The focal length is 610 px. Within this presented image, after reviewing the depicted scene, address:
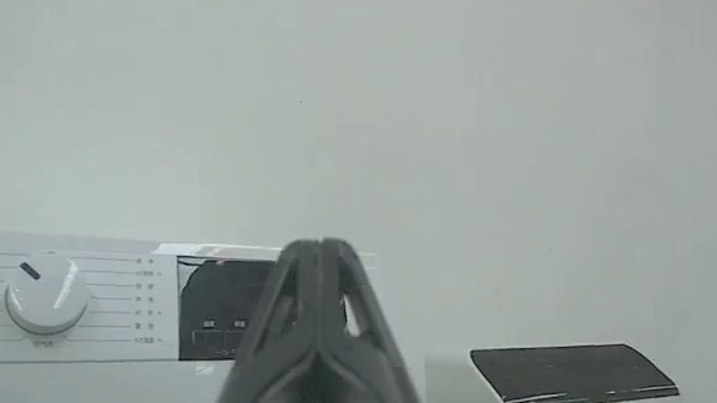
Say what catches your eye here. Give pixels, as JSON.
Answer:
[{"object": "blank white wall", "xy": [410, 38]}]

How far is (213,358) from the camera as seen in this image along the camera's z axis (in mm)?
478

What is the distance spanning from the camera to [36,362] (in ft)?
1.36

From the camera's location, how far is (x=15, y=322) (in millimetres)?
412

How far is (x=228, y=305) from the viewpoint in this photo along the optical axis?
0.50 meters
